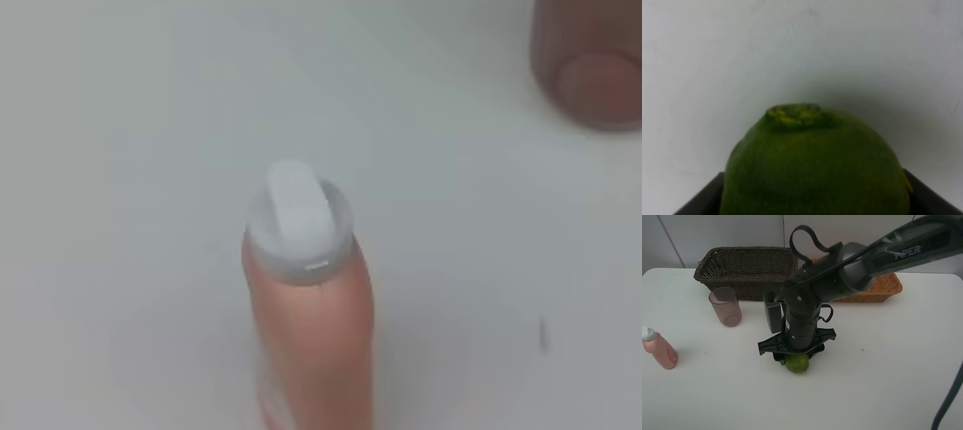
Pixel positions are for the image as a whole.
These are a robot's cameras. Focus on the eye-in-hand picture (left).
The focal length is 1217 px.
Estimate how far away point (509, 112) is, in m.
0.48
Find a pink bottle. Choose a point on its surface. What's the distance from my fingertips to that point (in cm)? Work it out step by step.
Where the fingertips would meet: pixel (372, 408), depth ≈ 12.4 cm
Pink bottle: pixel (313, 348), depth ≈ 32.1 cm
Ahead = object depth - fingertip depth = 32.1 - 12.4 = 19.7 cm
Right of the fingertips ≈ -1.0 cm
Down from the fingertips ≈ 3.2 cm
Distance = √(ahead² + right² + down²) = √(19.7² + (-1.0)² + 3.2²) = 20.0 cm
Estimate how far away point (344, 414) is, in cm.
34.8
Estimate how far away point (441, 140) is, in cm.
47.1
